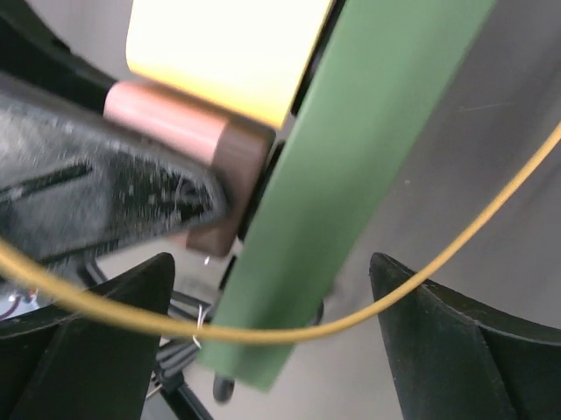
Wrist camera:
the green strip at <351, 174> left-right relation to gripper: right
